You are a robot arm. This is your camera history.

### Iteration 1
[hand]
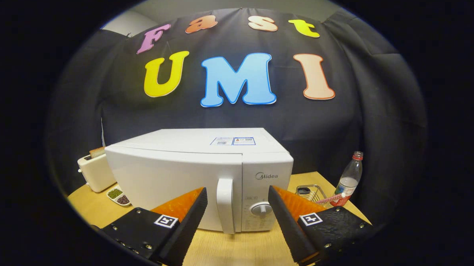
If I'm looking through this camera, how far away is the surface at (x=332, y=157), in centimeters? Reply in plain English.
About 49.4 centimeters.

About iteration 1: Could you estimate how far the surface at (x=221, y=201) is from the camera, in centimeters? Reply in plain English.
I'd say 15.8 centimeters.


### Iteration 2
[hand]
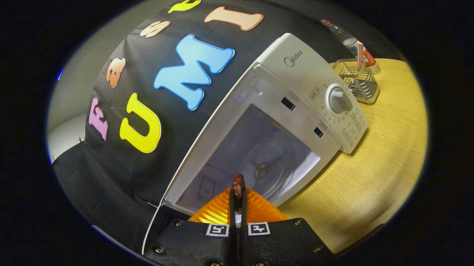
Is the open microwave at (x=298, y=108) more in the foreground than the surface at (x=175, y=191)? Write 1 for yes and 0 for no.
1

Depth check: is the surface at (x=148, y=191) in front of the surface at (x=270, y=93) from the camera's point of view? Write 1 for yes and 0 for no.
0

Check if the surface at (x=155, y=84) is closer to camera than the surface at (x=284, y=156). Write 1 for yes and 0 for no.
0

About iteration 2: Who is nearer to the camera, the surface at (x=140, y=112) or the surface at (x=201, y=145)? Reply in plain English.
The surface at (x=201, y=145) is nearer.

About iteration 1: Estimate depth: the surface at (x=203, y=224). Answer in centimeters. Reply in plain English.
The camera is 20.8 centimeters from the surface at (x=203, y=224).

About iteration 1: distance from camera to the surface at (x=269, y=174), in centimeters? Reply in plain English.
Roughly 17.0 centimeters.

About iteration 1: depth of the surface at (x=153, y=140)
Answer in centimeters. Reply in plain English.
Close to 27.0 centimeters.

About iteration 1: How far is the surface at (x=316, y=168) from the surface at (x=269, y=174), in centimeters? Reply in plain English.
Best guess: 50.2 centimeters.

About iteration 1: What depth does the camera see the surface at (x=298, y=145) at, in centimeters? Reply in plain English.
I'd estimate 52.6 centimeters.

